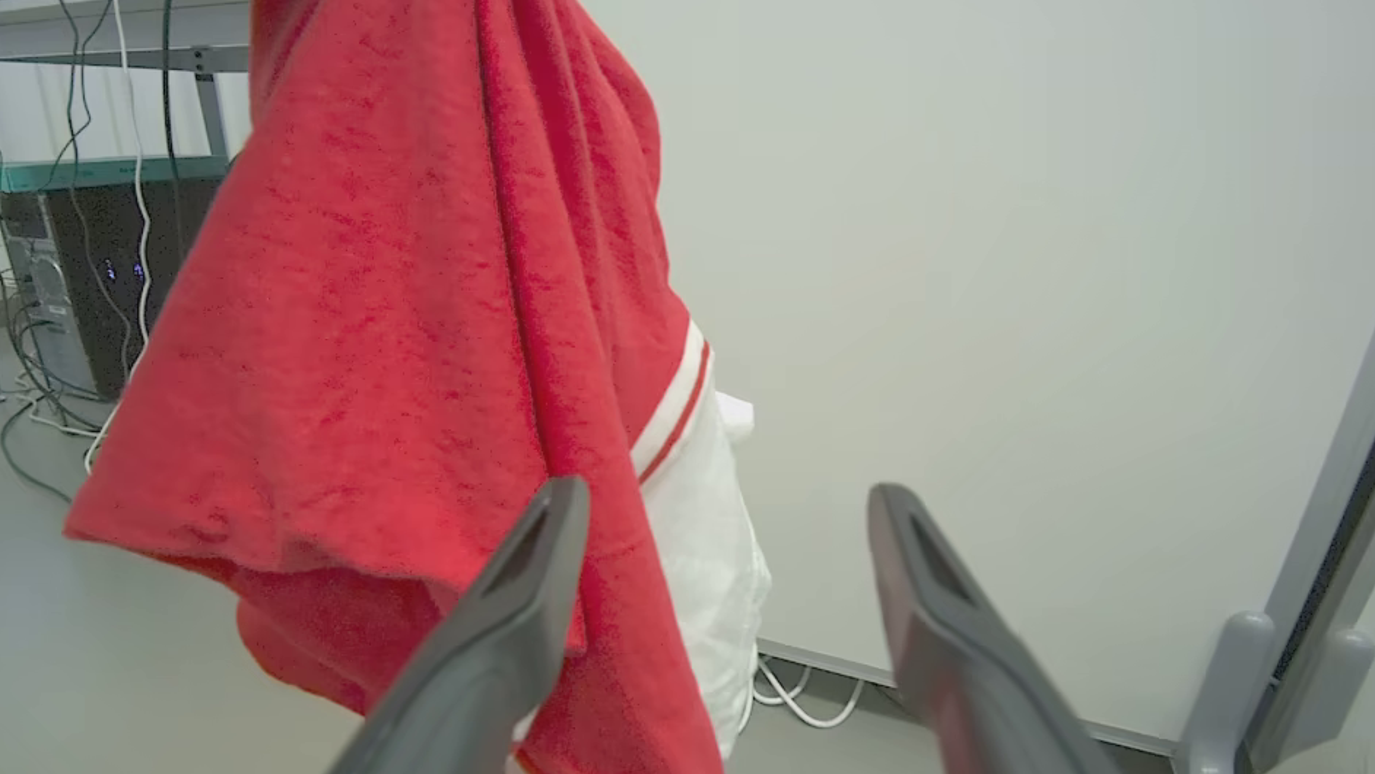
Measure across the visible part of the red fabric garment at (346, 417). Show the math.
Real size ≈ 12.7 cm
Opposite edges: (112, 430), (696, 399)
Size in the image = √((696 − 112)² + (430 − 399)²) = 585 px
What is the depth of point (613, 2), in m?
0.610
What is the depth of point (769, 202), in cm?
62.9
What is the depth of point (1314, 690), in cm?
61.9
